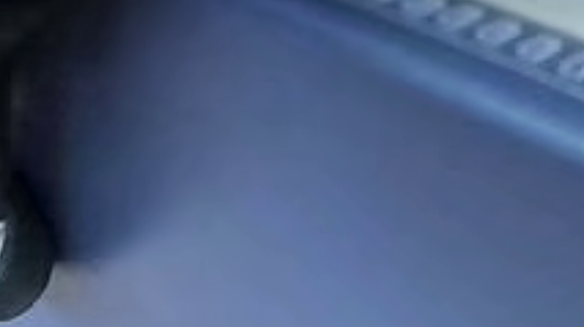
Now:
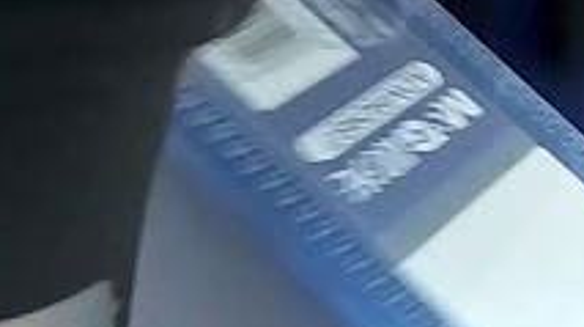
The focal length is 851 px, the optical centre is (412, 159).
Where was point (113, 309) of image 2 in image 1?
on the gripper
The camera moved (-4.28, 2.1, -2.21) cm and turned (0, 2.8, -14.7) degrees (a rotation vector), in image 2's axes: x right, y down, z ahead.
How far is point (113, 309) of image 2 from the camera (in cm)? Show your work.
Match in image 1: it moves with the camera, so can't triangulate
Depth by eye ≈ 6.9 cm
